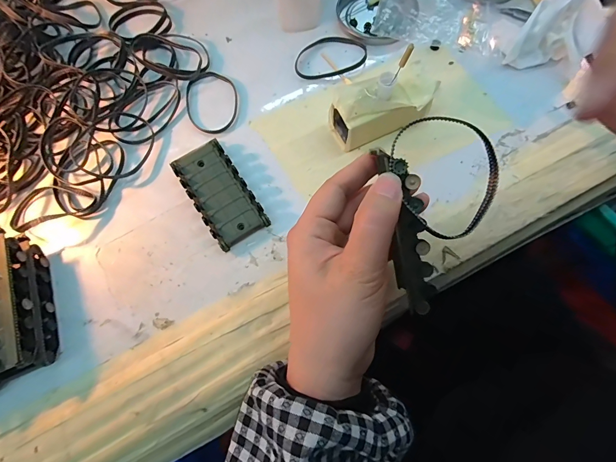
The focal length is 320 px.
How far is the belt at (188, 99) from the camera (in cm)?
29.7
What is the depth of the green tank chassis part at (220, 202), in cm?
26.0
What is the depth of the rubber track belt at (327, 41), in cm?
31.1
